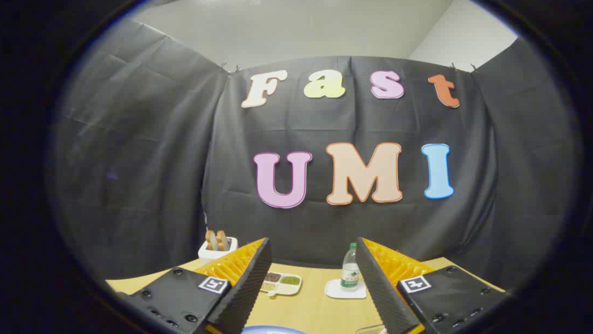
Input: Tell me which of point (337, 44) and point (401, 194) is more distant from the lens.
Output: point (337, 44)
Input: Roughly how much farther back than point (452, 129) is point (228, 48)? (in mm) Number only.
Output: 970
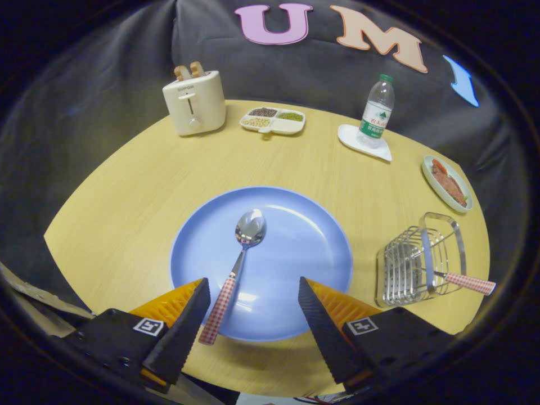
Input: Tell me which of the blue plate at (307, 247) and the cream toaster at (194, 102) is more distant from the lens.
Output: cream toaster
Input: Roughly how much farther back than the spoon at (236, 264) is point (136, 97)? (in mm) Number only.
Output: 310
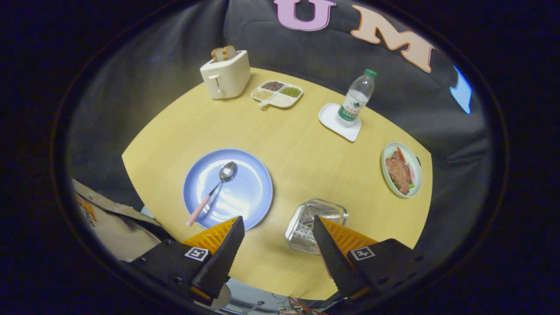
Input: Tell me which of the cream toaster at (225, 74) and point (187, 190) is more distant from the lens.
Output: cream toaster at (225, 74)
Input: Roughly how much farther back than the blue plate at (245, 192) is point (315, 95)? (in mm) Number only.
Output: 165
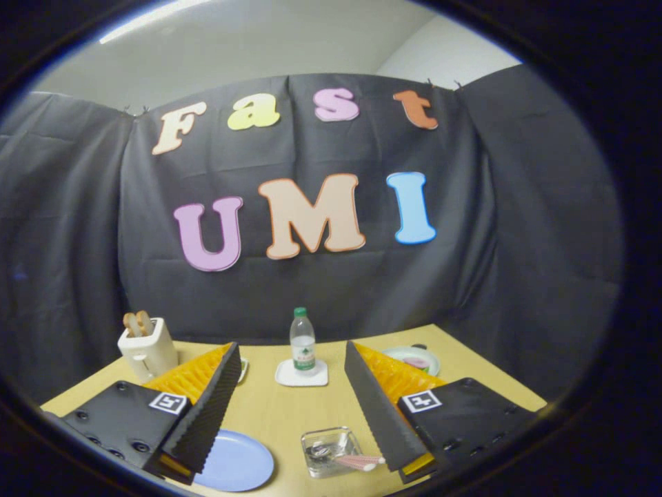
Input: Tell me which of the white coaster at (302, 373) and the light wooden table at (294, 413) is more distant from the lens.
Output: white coaster
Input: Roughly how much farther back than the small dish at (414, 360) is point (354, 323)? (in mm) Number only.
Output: 257
